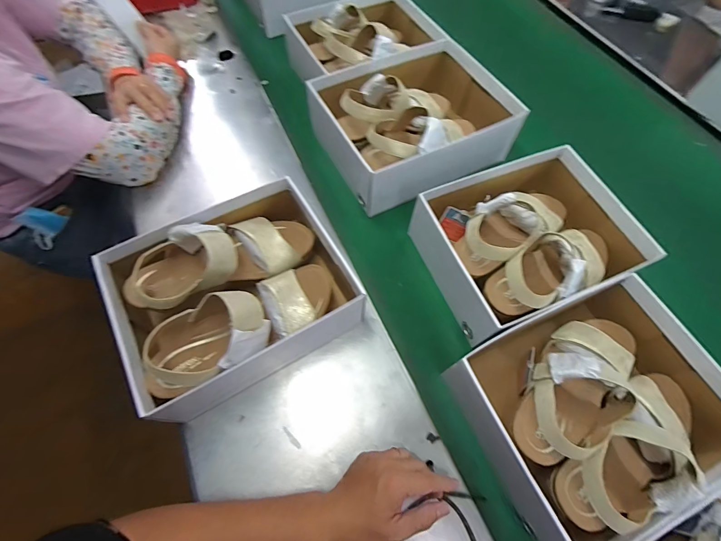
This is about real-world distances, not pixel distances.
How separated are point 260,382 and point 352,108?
0.430m

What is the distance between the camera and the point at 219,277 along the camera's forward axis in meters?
0.426

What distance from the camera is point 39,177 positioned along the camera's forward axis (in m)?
0.501

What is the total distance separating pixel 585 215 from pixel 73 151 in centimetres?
79.2

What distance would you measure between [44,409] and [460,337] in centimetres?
162.2

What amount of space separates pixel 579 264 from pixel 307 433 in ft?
1.298

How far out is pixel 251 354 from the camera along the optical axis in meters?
0.374

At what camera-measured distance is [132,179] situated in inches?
22.76

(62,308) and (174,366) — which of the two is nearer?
(174,366)

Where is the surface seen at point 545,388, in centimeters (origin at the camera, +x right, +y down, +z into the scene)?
(20.3, 12.9, 37.7)

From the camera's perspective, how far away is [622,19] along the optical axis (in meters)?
0.913

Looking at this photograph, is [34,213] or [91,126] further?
[34,213]

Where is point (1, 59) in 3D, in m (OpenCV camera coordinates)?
(-0.448, -0.263, 0.429)

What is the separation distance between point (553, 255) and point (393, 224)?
25.5 cm

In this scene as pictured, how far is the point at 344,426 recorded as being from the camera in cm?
44.9

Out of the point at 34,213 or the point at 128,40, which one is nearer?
the point at 34,213

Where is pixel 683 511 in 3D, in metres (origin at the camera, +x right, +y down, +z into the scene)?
(0.300, 0.224, 0.320)

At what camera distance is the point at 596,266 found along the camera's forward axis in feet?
1.571

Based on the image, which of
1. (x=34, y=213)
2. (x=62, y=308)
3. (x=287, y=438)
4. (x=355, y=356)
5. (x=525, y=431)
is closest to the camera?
(x=525, y=431)

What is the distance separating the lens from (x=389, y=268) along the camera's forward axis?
21.82 inches

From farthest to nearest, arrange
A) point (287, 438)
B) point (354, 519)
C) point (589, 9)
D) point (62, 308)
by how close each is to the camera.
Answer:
point (62, 308) → point (589, 9) → point (287, 438) → point (354, 519)

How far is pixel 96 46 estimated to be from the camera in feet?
2.245

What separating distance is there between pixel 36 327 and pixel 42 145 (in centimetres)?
108.7
